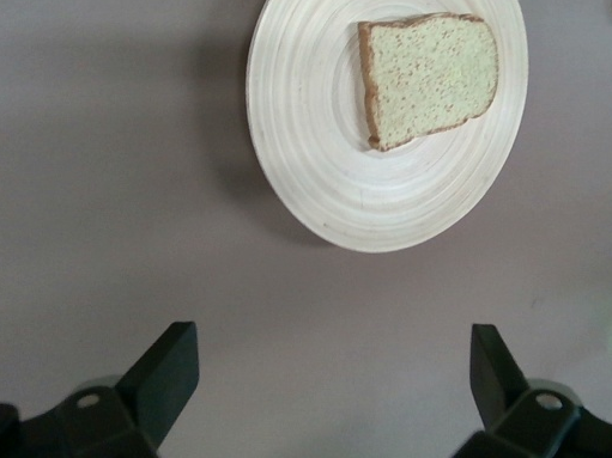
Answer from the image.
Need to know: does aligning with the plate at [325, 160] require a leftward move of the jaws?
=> yes
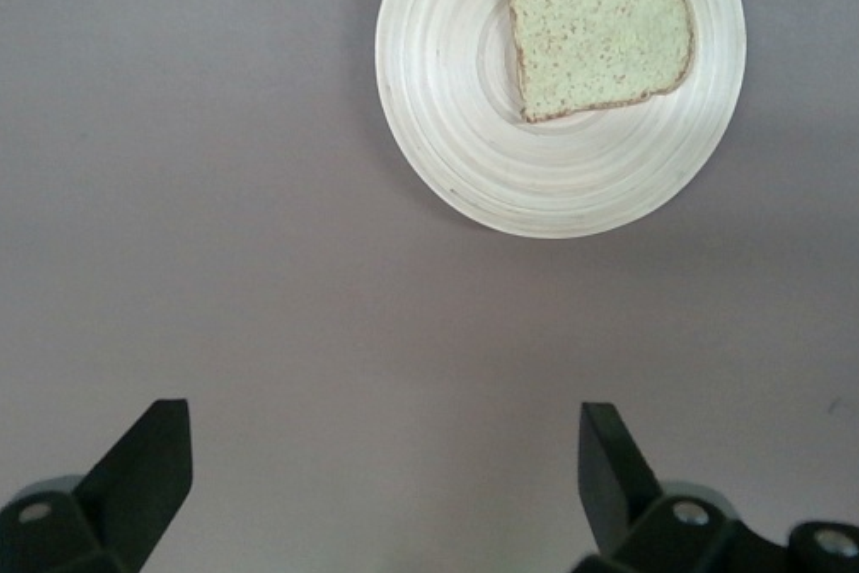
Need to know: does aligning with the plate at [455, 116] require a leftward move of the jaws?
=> no
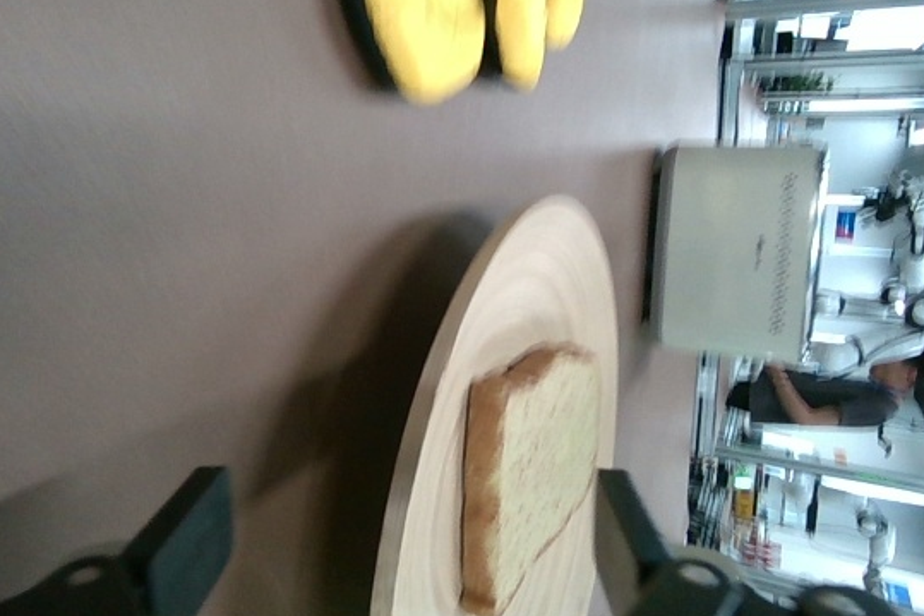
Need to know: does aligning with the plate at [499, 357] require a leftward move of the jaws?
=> no
